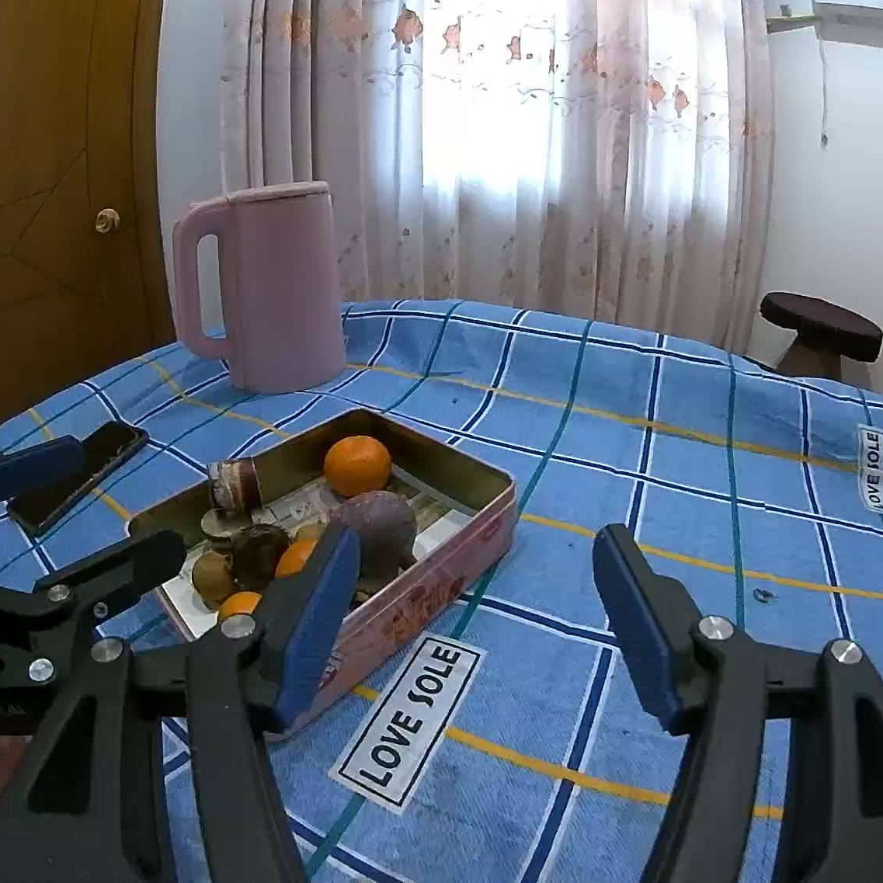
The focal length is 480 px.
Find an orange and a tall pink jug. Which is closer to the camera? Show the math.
Orange: pixel (357, 464), depth ≈ 31.3 cm
Tall pink jug: pixel (275, 232), depth ≈ 41.3 cm
Compare the depths: 31.3 < 41.3
Closer to the camera: orange
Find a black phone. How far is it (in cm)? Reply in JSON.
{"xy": [116, 439], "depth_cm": 36.3}
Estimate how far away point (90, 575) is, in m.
0.094
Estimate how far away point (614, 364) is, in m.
0.449
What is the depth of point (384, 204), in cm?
107.7
